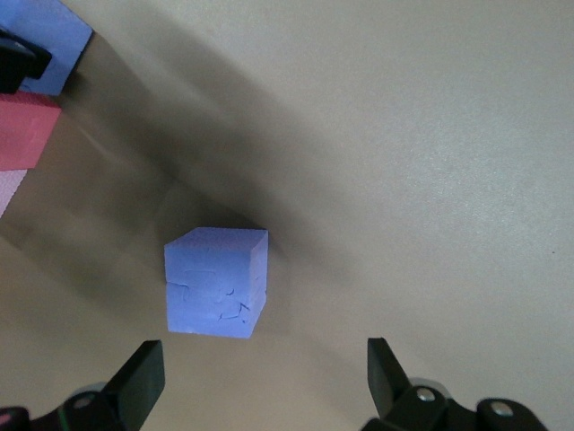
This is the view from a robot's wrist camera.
How much do I need to move up or down, in my own frame, to center the gripper on the matte pink-red foam cube at column 29, row 114? I need it in cm. Return JSON. Positive means down.
=> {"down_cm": -12.4}
If you want to line up with the matte pink-red foam cube at column 29, row 114, is it a left or a right move? Return JSON.
=> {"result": "left"}
In gripper coordinates, how is the purple block at column 216, row 265 offset from the fingertips? I need it in cm. Return JSON. Count right and down and forward as positive.
=> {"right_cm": -3.6, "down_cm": -2.1, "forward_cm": 6.4}
Report the distance the matte pink-red foam cube at column 29, row 114 lies ahead of the fingertips along the gripper's heading. I need it in cm. Return JSON.
=> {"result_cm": 10.8}
